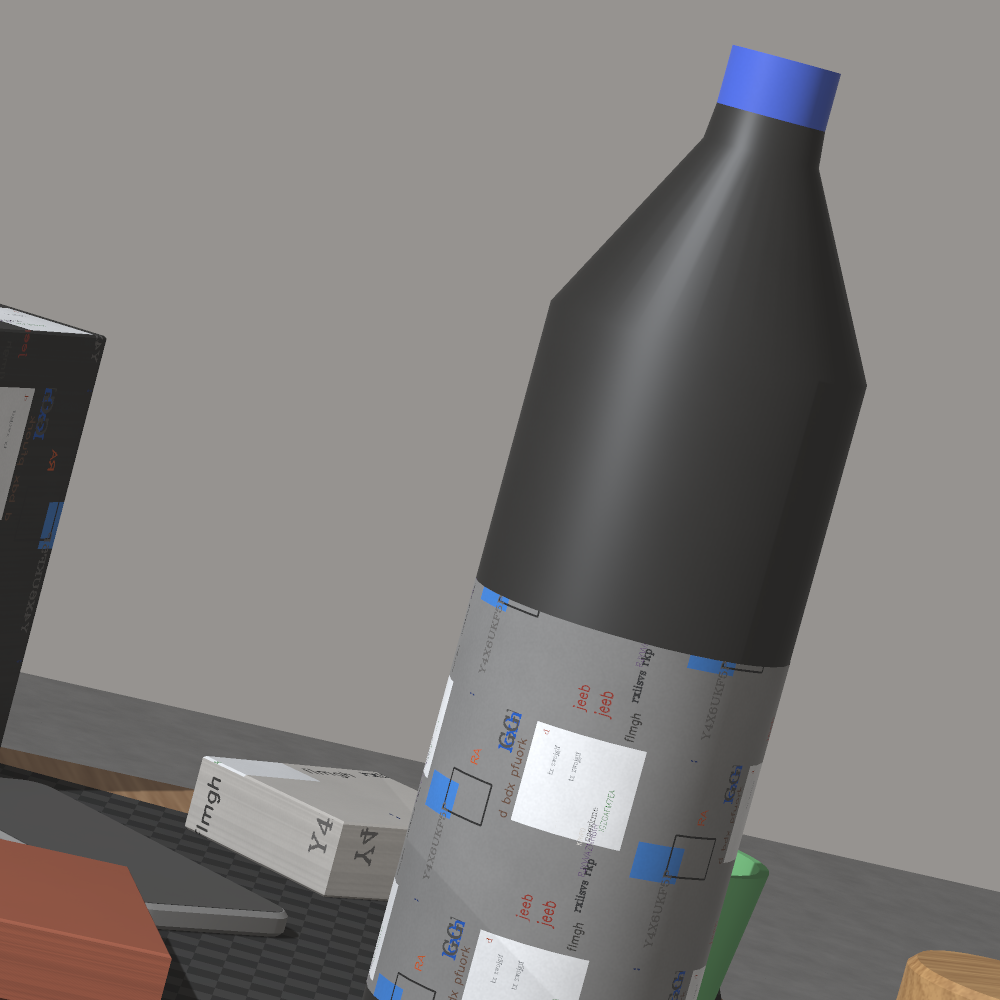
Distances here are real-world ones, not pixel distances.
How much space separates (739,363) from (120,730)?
15.012 feet

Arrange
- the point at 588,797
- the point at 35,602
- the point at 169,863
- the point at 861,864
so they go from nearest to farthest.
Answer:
the point at 588,797 → the point at 169,863 → the point at 35,602 → the point at 861,864

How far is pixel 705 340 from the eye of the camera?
115.6 cm

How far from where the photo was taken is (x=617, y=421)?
3.811ft

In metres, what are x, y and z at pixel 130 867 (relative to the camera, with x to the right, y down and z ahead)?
(-0.119, 0.118, 1.437)

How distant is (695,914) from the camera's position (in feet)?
3.900

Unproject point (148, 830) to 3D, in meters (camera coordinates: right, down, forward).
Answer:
(-0.122, 0.114, 1.545)

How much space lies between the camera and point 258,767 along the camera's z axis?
156.7 centimetres

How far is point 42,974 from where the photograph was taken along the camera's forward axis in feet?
4.121

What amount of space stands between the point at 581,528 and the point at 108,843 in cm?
35.0

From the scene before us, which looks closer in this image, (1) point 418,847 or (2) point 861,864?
(1) point 418,847

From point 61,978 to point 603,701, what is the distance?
0.639ft

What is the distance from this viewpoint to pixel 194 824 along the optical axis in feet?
5.124

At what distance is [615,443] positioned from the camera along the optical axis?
3.812 ft

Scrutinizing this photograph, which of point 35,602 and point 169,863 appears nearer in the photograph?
point 169,863

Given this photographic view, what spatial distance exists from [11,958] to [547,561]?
8.06 inches

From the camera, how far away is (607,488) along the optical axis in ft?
3.814
